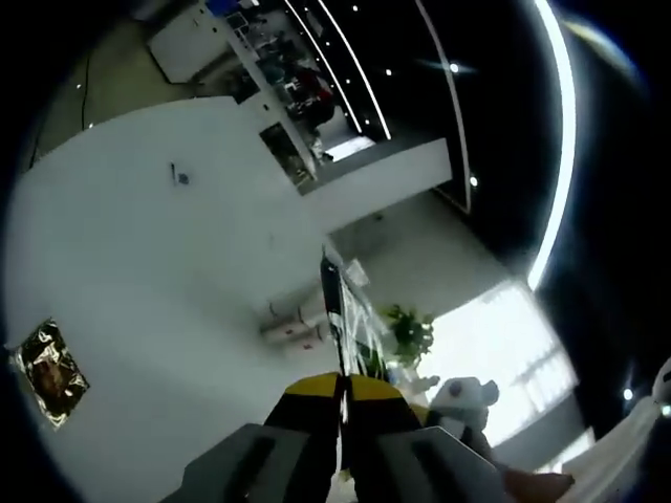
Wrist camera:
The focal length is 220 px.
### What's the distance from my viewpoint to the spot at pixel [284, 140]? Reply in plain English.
Estimated at 2.76 m.

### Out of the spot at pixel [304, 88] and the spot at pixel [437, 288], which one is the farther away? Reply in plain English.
The spot at pixel [304, 88] sits farther back.

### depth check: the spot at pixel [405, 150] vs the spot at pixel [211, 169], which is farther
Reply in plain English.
That's the spot at pixel [405, 150].

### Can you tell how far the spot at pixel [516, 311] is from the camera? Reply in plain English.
2.11 m or so.

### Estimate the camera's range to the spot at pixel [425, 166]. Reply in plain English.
Depth: 2.57 m.

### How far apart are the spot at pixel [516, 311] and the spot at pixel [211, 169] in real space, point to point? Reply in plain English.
They're about 3.03 m apart.

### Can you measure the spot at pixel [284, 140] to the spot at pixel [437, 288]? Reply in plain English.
They're about 2.99 m apart.

